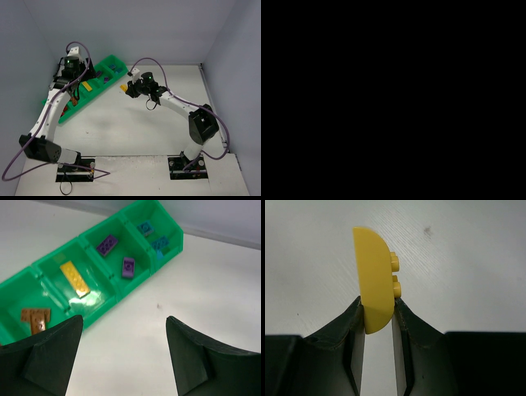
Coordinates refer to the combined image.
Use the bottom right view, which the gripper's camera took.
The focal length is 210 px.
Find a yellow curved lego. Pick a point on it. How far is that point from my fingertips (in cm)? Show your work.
Where the fingertips would meet: at (378, 300), depth ≈ 14.9 cm
Yellow curved lego: at (375, 280), depth ≈ 11.9 cm
Ahead = object depth - fingertip depth = 11.9 - 14.9 = -3.0 cm
Right of the fingertips ≈ -0.2 cm
Down from the fingertips ≈ -1.6 cm
Total distance = √(ahead² + right² + down²) = √((-3.0)² + (-0.2)² + (-1.6)²) = 3.4 cm
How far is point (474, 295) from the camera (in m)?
0.286
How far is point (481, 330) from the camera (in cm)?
27.5
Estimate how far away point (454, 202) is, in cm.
32.1
